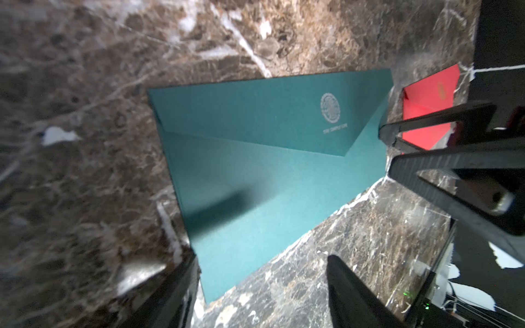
If a cloth were dragged sideways across the view toward the right, which would be the final one it met, the red envelope at (429, 96) or the dark green envelope at (274, 151)?
Answer: The red envelope
Suppose one were moved onto the camera's line of sight to the other, both keeping their distances. Which of the dark green envelope at (274, 151) or the red envelope at (429, 96) would be blocked?
Answer: The red envelope
Were the wrist camera rolled upside down about its lens axis, would the dark green envelope at (274, 151) show up to the left or right of the red envelope at (429, 96)?
Answer: Right
Which fits the blank to make this true, closer to or farther from: 'the dark green envelope at (274, 151) is ___ the camera than the red envelope at (429, 96)'?
Answer: Closer to
